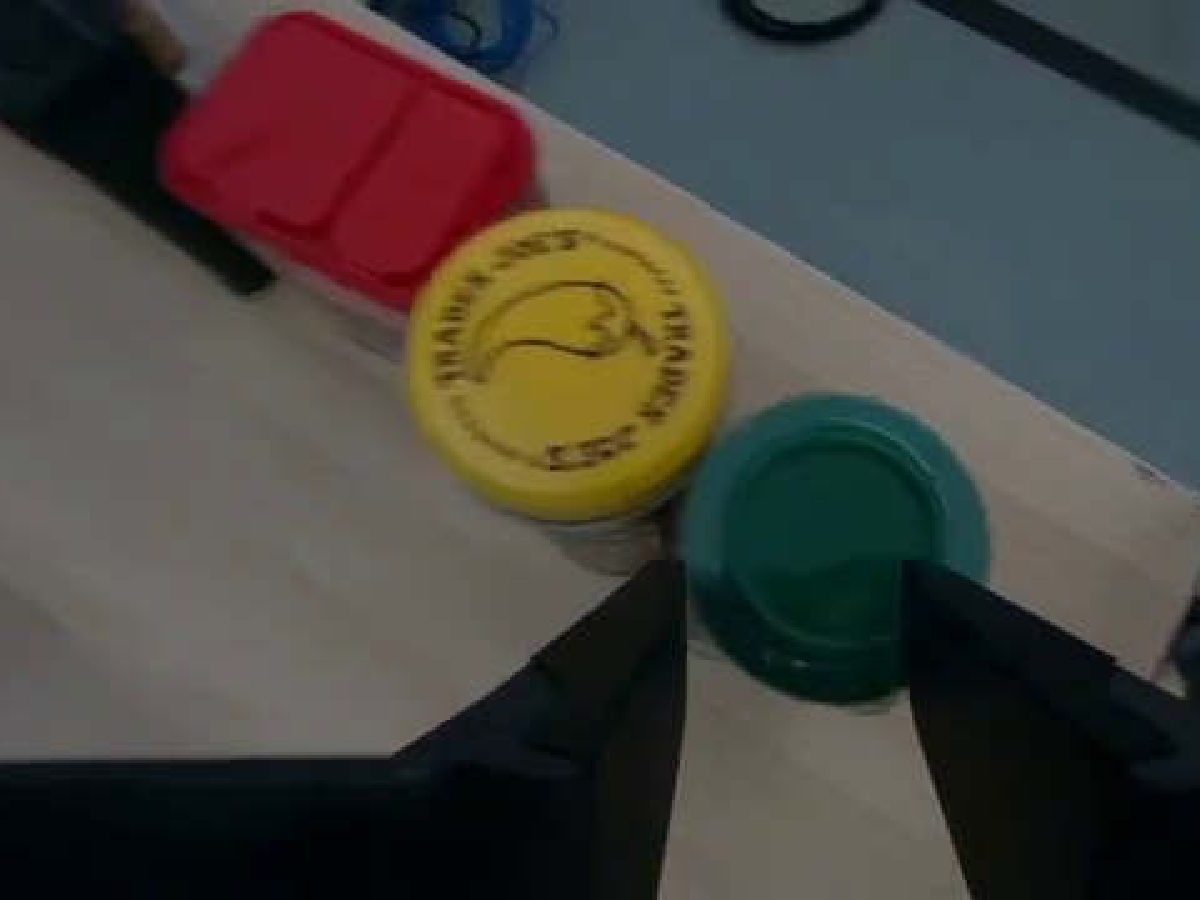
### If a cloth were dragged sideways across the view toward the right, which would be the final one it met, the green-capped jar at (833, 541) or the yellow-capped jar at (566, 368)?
the green-capped jar

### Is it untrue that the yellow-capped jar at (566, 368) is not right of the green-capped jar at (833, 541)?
no

